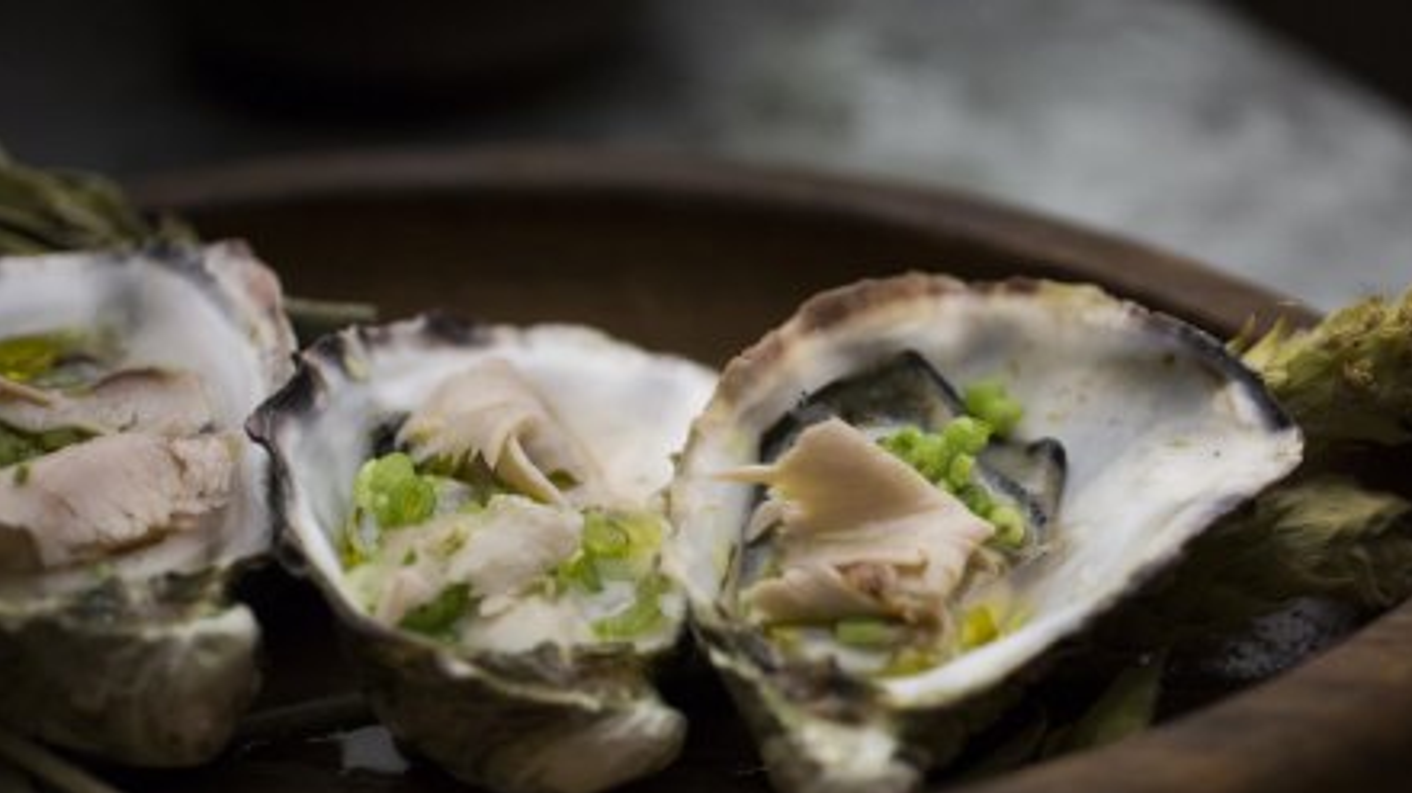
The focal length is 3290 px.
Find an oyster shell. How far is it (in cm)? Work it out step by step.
Position in the image: (900, 534)
Opposite edges: (714, 656), (1214, 341)
Size in the image = √((1214 - 714)² + (656 - 341)²) = 591 px
Actual size ≈ 7.3 cm
Depth = focal length × actual size / size in the image = 3290 × 7.3 / 591 = 40.6 cm
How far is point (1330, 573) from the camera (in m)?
0.407
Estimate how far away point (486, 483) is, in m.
0.419
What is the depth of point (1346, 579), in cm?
40.8
